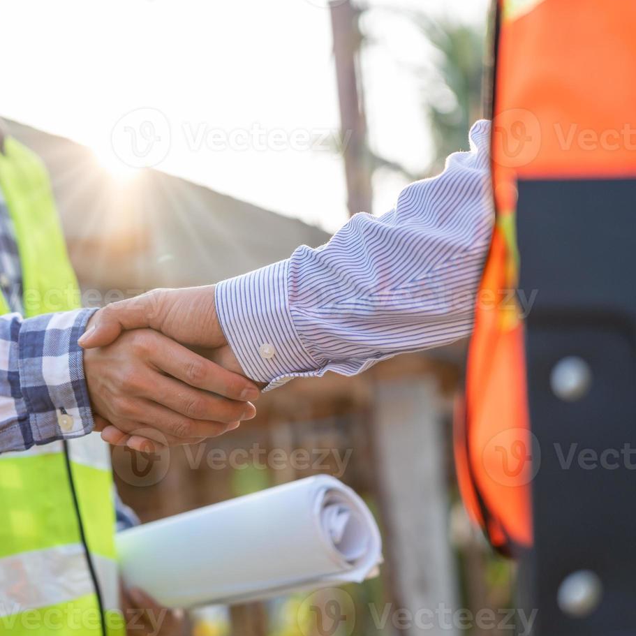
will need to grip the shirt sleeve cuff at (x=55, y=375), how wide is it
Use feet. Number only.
0.2
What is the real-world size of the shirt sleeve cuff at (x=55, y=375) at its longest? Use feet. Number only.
0.4
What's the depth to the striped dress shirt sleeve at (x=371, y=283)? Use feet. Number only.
4.0
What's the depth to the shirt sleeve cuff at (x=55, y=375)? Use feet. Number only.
4.5
